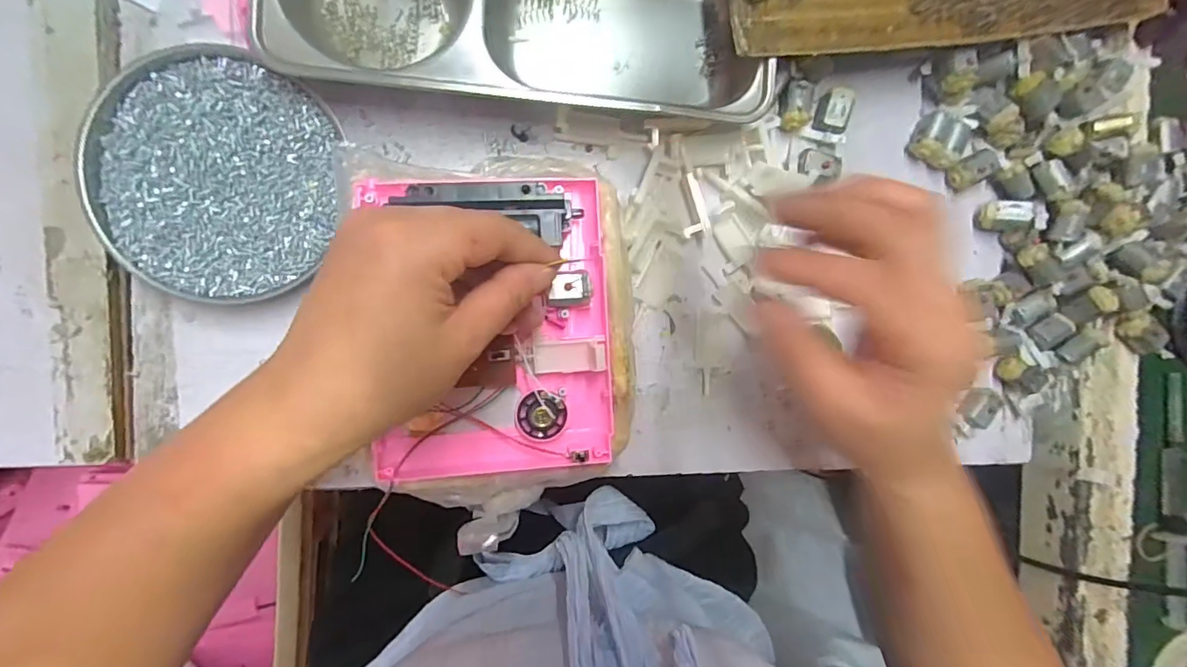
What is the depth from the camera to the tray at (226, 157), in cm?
27.7
